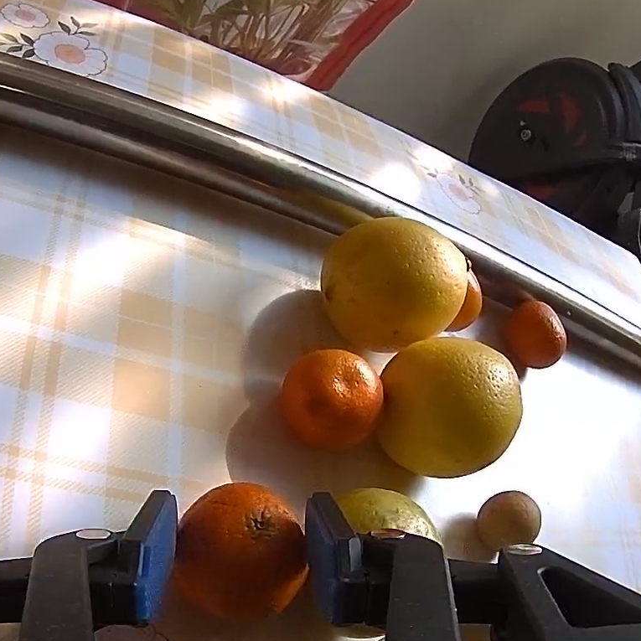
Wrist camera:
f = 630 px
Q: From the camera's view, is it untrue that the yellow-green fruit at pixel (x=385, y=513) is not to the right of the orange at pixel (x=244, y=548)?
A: yes
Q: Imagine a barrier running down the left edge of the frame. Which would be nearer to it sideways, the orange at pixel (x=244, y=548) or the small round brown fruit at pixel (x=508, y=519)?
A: the orange
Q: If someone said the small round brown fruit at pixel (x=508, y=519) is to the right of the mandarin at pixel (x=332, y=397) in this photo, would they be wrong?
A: no
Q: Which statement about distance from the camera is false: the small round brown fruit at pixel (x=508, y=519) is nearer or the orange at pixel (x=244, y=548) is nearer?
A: the small round brown fruit is nearer
